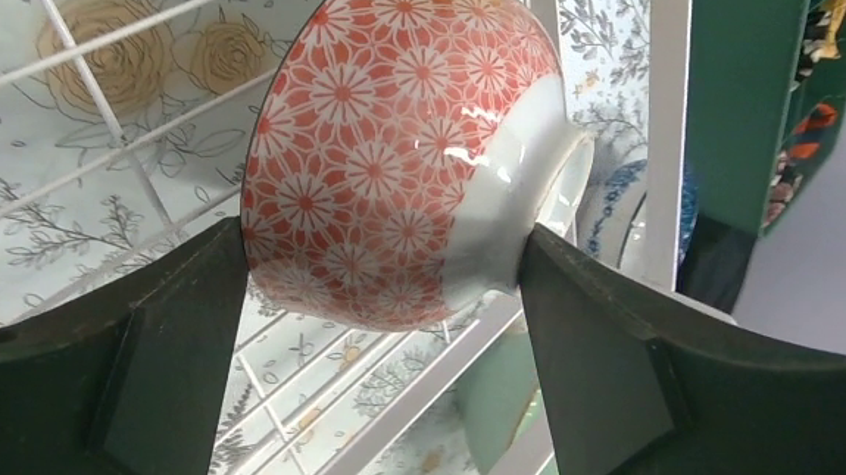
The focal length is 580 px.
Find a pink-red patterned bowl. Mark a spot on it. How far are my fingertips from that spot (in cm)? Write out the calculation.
Where the fingertips would meet: pixel (381, 235), depth ≈ 14.9 cm
Pink-red patterned bowl: pixel (414, 149), depth ≈ 12.2 cm
Forward = object depth - fingertip depth = 12.2 - 14.9 = -2.7 cm
Right of the fingertips ≈ 0.7 cm
Down from the fingertips ≈ -2.1 cm
Distance = sqrt(forward^2 + right^2 + down^2) = sqrt((-2.7)^2 + 0.7^2 + (-2.1)^2) = 3.5 cm
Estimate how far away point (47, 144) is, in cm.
17.2
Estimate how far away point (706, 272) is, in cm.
53.8
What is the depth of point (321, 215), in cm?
12.6
